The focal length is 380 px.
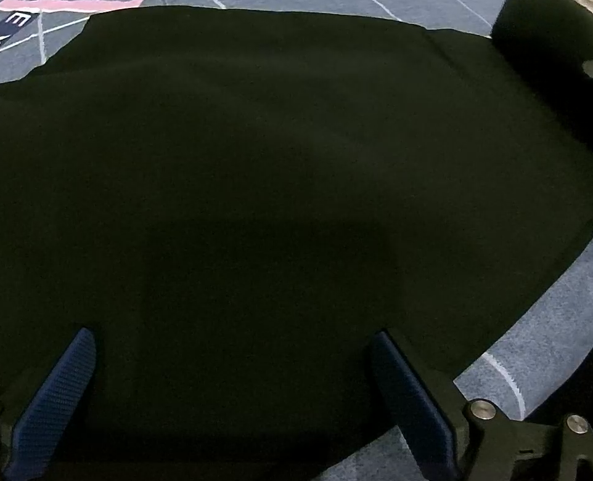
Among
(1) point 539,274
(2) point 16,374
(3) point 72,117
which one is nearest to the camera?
(2) point 16,374

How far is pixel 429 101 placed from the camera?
18.7 centimetres

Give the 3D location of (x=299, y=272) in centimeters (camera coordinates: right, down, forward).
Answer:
(0.1, 1.1, 12.7)

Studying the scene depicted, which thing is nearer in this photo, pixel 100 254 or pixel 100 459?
pixel 100 459

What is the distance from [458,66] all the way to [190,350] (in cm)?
22.9

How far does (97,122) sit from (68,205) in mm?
37

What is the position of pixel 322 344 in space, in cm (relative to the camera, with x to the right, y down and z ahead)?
(0.9, 3.3, 11.9)

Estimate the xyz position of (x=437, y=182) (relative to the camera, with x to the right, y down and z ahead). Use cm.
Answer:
(6.4, -2.5, 16.0)

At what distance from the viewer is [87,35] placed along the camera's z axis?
0.508 feet

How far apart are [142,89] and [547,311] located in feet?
0.696

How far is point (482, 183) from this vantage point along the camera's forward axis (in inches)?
6.63

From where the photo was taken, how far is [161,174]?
0.416 feet

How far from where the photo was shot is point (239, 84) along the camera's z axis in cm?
15.7

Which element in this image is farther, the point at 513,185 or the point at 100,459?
the point at 513,185

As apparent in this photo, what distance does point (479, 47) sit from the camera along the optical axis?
0.239 m

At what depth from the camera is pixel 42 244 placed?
0.104 metres

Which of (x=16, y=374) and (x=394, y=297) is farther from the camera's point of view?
(x=394, y=297)

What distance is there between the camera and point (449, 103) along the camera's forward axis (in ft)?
0.629

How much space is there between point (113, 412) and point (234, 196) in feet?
0.271

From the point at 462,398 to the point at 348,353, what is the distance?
0.047m

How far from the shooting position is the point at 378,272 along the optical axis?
0.135m

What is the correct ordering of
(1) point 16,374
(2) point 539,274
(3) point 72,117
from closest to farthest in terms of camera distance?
(1) point 16,374 < (3) point 72,117 < (2) point 539,274

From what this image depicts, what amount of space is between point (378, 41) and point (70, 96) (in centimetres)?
17.6
